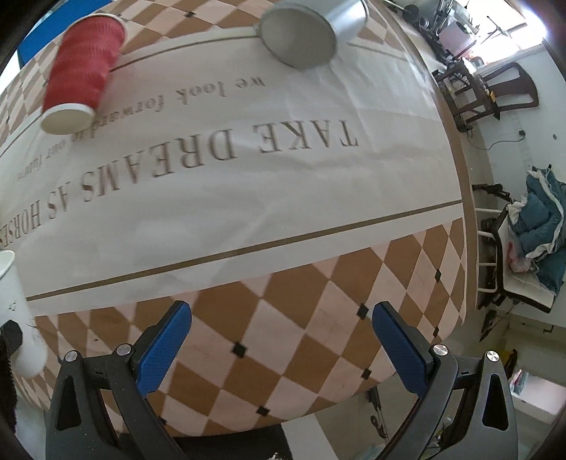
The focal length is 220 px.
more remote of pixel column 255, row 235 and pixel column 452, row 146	pixel column 452, row 146
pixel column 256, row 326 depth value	6.8 inches
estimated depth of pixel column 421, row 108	8.2 inches
